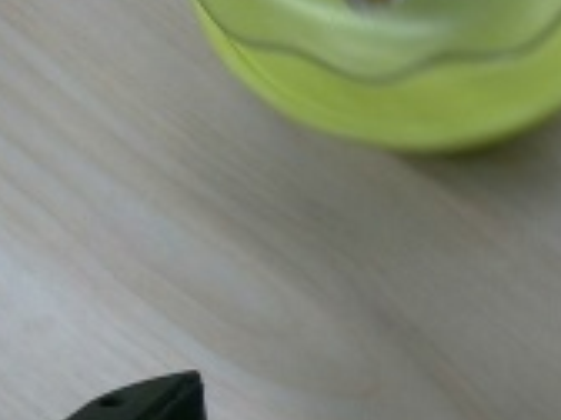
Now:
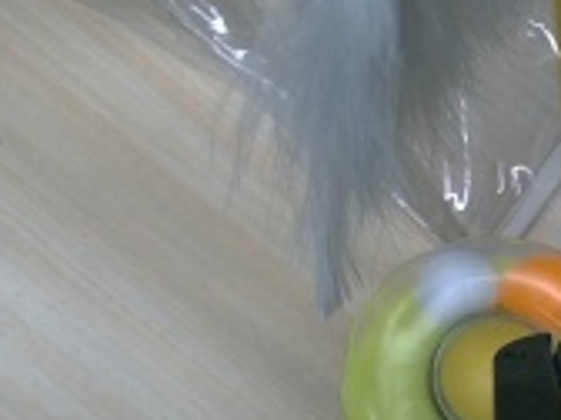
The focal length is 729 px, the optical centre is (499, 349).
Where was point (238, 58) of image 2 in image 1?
out of view
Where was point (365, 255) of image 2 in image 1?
out of view
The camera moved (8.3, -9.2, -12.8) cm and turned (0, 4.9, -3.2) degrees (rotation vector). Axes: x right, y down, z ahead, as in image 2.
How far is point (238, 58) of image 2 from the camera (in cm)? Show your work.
Match in image 1: out of view, so can't triangulate
Depth by eye ~ 29.2 cm
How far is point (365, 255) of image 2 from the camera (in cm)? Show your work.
Match in image 1: out of view, so can't triangulate
Depth by eye ~ 29.5 cm
